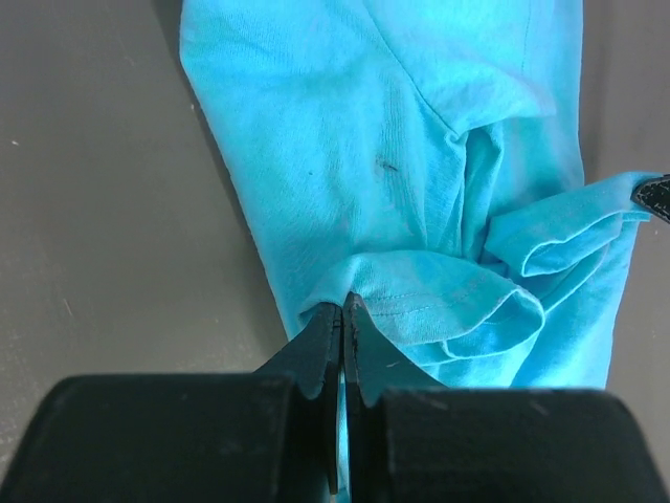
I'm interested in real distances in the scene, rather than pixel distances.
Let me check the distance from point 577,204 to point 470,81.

3.2 inches

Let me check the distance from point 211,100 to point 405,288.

4.0 inches

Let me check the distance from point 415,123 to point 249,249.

3.5 inches

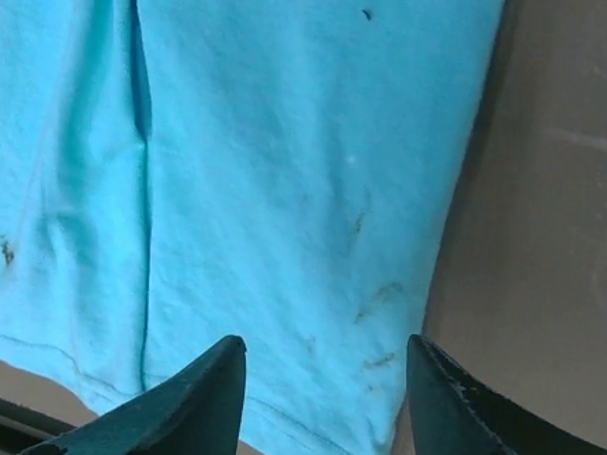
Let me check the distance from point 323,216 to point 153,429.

3.9 inches

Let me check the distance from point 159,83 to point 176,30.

0.7 inches

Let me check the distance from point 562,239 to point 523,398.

2.3 inches

